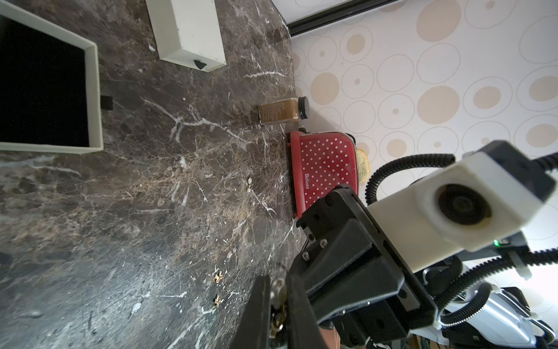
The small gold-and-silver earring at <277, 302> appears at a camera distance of 3.5 inches.
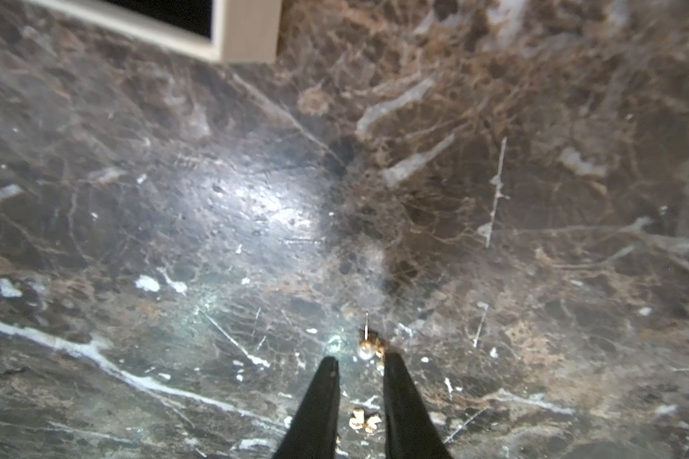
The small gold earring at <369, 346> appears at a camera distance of 4.7 inches.
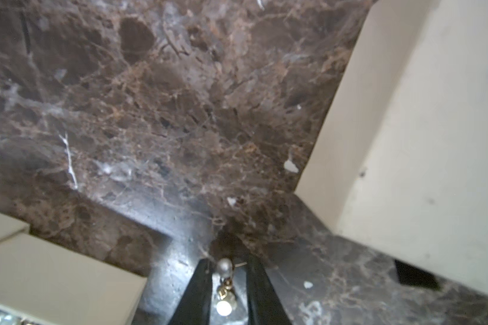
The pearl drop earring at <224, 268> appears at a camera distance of 3.7 inches.
